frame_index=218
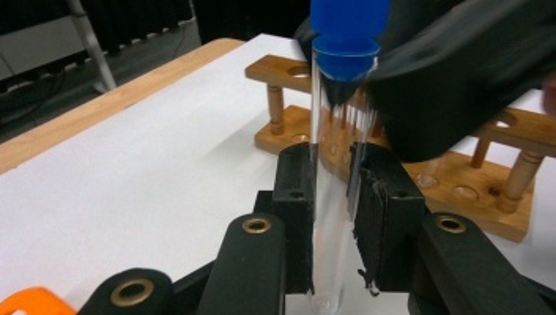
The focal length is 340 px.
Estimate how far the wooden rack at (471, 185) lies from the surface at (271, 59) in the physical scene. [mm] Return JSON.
{"result_mm": 200}
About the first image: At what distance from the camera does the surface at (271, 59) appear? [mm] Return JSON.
{"result_mm": 305}
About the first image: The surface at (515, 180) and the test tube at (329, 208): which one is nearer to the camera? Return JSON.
{"result": "test tube at (329, 208)"}
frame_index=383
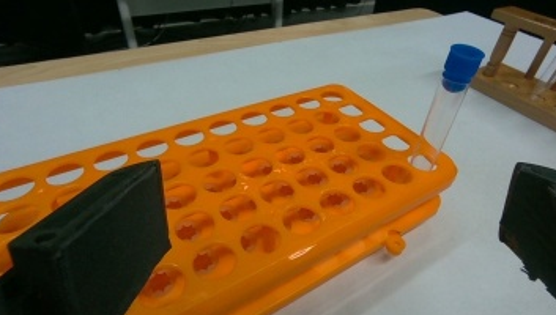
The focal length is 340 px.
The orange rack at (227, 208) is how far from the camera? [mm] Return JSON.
{"result_mm": 176}
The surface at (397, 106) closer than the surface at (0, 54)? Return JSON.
{"result": true}
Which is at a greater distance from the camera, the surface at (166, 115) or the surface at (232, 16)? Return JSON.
{"result": "surface at (232, 16)"}
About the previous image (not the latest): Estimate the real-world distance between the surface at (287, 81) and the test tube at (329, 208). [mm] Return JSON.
{"result_mm": 207}
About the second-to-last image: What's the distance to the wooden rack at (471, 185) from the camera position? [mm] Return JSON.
{"result_mm": 266}
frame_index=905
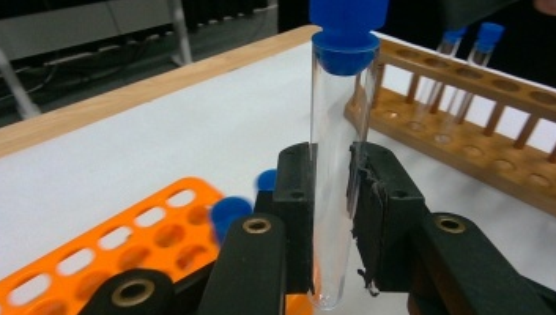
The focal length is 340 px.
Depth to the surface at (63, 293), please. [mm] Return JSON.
{"result_mm": 179}
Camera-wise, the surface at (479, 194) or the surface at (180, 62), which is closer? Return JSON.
{"result": "surface at (479, 194)"}
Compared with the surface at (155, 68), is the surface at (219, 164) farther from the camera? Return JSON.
{"result": false}
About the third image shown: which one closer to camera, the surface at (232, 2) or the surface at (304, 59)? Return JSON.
{"result": "surface at (304, 59)"}
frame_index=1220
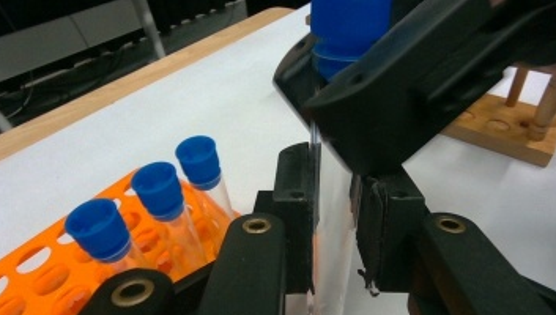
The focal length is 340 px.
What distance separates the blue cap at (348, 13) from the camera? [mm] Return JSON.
{"result_mm": 56}
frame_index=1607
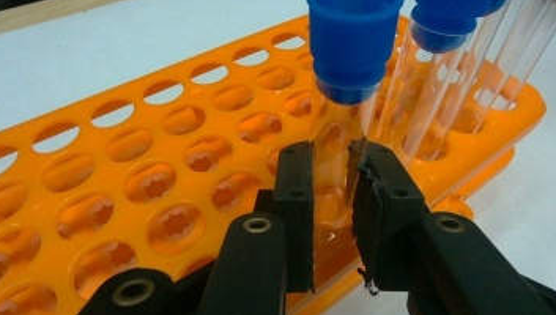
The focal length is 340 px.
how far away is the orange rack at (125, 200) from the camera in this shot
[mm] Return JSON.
{"result_mm": 118}
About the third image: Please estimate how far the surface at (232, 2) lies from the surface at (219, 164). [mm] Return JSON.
{"result_mm": 2368}
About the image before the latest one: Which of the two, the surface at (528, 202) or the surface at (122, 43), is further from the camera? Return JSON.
{"result": "surface at (122, 43)"}
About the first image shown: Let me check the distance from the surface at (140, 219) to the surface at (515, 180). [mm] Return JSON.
{"result_mm": 284}
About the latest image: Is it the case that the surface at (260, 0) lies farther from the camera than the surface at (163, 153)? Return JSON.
{"result": true}
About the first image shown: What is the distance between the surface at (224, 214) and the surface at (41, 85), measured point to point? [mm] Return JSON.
{"result_mm": 2071}
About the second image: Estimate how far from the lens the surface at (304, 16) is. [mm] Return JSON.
{"result_mm": 2385}
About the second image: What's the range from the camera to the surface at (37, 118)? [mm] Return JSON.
{"result_mm": 305}
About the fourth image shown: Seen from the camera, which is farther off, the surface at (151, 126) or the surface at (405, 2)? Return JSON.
{"result": "surface at (151, 126)"}
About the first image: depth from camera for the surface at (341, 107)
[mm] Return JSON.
{"result_mm": 66}
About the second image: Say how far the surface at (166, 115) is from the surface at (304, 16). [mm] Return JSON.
{"result_mm": 2291}
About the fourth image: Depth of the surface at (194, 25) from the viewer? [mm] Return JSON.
{"result_mm": 2375}
